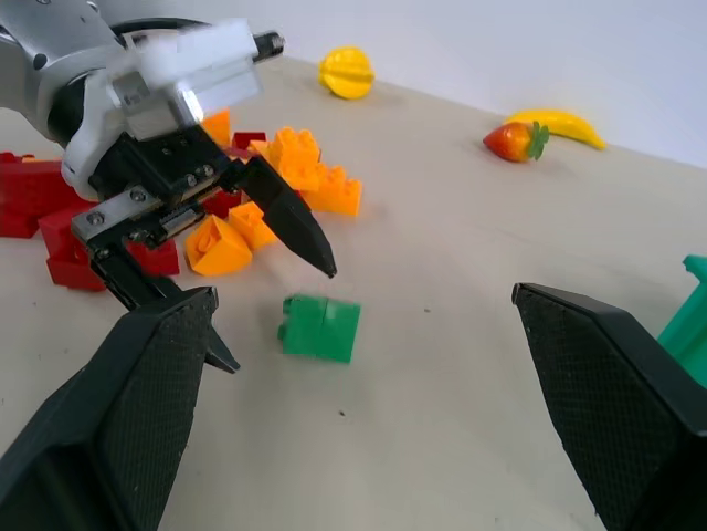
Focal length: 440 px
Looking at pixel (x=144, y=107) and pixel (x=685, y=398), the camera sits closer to pixel (x=685, y=398).
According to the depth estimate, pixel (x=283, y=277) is 293 mm from the camera.
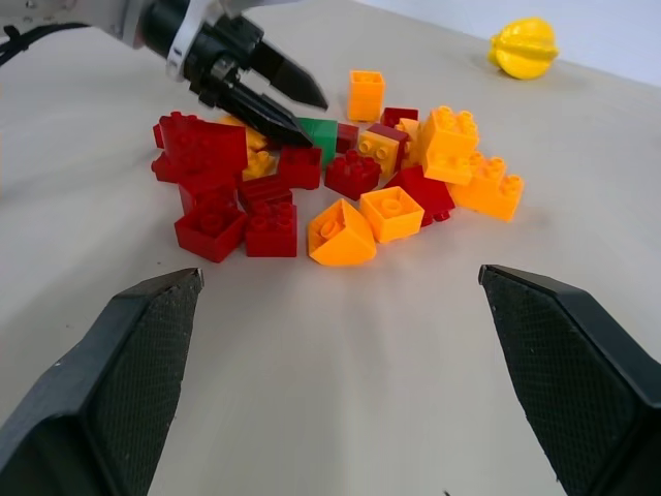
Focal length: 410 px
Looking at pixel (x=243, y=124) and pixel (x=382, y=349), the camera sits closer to pixel (x=382, y=349).
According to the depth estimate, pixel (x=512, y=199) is 278 mm from the camera.
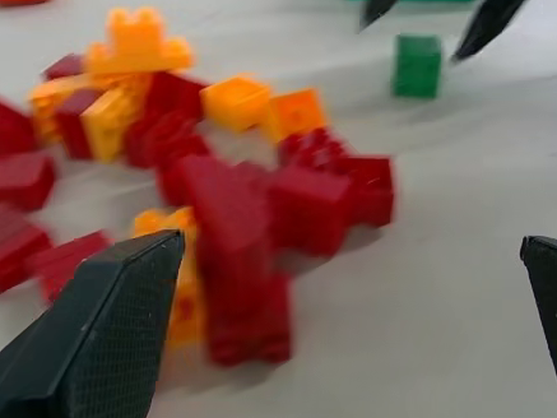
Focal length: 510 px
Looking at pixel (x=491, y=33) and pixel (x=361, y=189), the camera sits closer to pixel (x=361, y=189).
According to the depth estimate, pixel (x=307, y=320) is 188 mm from the camera.
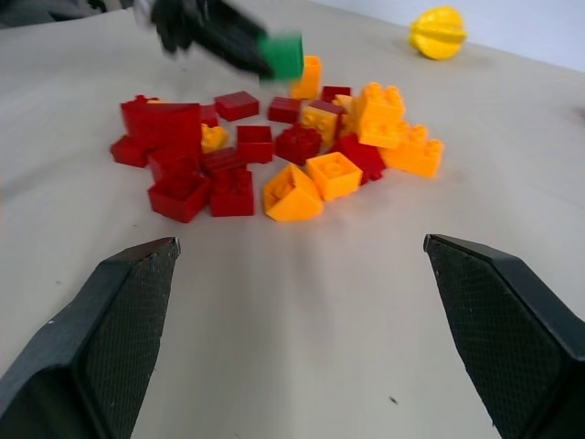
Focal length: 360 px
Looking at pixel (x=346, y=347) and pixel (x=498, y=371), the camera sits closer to pixel (x=498, y=371).
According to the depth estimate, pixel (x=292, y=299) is 202 mm from the camera.
